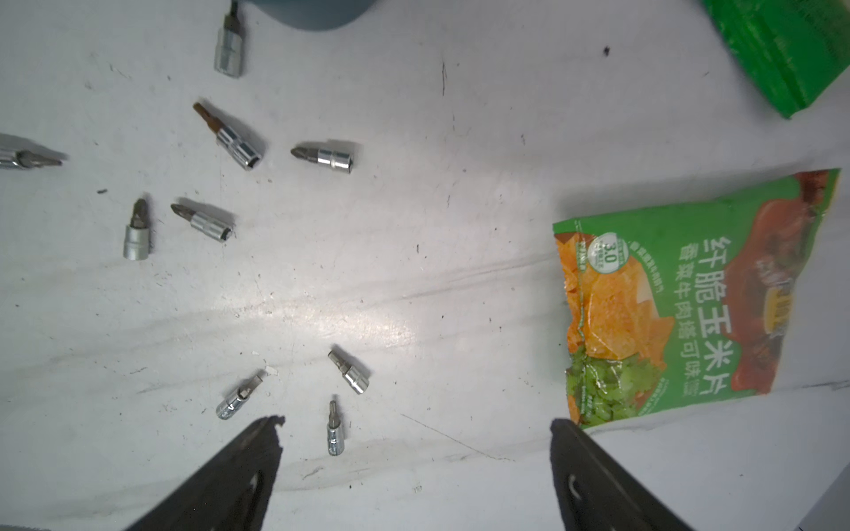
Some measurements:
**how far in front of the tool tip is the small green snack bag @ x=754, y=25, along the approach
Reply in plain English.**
Around 0.114 m forward.

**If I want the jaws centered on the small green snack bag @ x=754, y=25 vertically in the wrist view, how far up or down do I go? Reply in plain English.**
Estimate: 0.121 m up.

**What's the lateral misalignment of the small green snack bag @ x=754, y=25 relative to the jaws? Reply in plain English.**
0.161 m right, approximately.

